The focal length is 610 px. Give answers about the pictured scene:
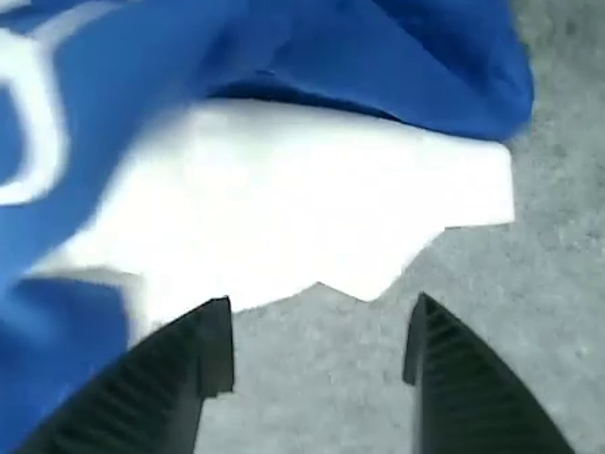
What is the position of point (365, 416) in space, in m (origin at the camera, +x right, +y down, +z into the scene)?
(0.024, 0.073, 0.240)

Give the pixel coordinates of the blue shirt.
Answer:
(176, 6)

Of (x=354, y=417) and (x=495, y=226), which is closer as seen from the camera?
(x=495, y=226)

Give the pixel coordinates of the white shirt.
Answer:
(298, 203)

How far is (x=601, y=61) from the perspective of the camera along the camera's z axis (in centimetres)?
19.2

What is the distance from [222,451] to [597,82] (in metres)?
0.191

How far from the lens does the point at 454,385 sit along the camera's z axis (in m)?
0.102

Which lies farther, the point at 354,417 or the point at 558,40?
the point at 354,417

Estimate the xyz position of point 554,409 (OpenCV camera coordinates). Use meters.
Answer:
(0.093, 0.067, 0.235)

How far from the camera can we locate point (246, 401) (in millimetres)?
240

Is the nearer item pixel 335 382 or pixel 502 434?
pixel 502 434

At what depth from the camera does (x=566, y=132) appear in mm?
200

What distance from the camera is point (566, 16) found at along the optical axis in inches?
7.40

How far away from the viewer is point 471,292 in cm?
22.0

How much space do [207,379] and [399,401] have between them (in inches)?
5.32

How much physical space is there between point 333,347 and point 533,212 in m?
0.084

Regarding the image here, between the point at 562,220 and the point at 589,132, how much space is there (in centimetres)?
3.0

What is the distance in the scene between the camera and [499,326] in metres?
0.224

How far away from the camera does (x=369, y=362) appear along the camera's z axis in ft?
0.759
